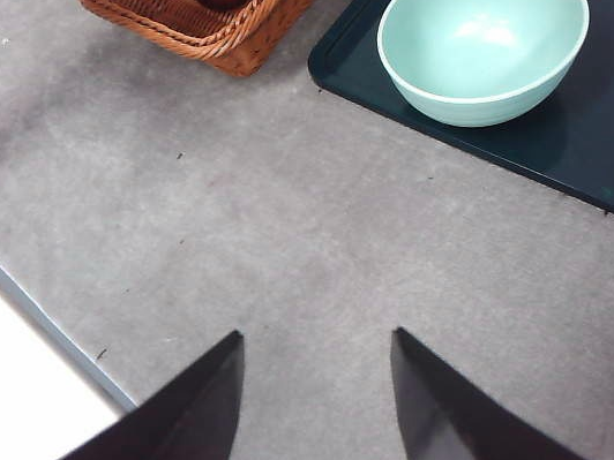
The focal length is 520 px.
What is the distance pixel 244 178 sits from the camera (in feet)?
1.267

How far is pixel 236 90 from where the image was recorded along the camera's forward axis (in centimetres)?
42.8

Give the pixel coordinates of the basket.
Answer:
[214, 32]

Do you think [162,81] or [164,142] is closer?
[164,142]

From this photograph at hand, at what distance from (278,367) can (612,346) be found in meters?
0.183

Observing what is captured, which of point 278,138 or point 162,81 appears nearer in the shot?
point 278,138

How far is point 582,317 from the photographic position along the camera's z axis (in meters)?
0.279

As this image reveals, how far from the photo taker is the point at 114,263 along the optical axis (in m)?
0.387

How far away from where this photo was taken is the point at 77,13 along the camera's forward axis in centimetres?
54.3

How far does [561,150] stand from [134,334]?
301 millimetres

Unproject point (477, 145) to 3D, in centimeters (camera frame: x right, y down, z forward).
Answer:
(11.1, -5.5, 33.7)

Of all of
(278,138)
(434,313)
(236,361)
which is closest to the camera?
(236,361)

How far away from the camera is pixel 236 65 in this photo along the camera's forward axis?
1.348 ft

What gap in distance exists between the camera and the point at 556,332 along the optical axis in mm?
280

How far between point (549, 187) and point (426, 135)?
8.8cm

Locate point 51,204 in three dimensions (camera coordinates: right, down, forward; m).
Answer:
(-0.210, -0.021, 0.432)

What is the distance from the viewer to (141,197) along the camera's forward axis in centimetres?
40.8

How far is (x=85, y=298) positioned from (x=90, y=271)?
2.1 cm
